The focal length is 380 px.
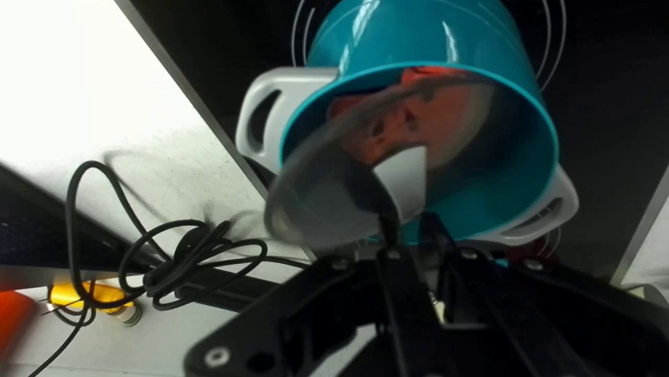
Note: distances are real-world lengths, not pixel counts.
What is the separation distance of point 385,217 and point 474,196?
57 mm

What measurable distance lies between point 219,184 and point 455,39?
254mm

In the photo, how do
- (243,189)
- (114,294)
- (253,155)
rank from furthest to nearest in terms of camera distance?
(114,294), (243,189), (253,155)

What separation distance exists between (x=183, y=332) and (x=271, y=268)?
9.55 inches

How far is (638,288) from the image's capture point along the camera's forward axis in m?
0.39

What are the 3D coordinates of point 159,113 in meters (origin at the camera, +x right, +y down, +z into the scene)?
(-0.124, -0.053, 0.270)

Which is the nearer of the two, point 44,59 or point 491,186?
point 491,186

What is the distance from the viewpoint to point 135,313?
0.62 metres

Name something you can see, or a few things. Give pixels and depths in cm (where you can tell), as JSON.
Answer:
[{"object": "see-through lid", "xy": [326, 190]}, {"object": "blue pot", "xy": [418, 39], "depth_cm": 12.5}]

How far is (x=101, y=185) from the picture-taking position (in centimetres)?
35.5

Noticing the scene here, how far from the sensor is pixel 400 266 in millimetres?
118

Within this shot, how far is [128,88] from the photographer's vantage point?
0.836 ft

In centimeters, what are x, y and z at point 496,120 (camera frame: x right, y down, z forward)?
(6.3, -2.7, 15.2)

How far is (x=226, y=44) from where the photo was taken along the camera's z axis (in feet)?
0.71

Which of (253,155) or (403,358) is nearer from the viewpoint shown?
(403,358)

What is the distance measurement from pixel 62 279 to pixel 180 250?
0.26 metres

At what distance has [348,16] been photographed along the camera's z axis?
0.509 feet

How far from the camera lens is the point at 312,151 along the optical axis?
13.6cm
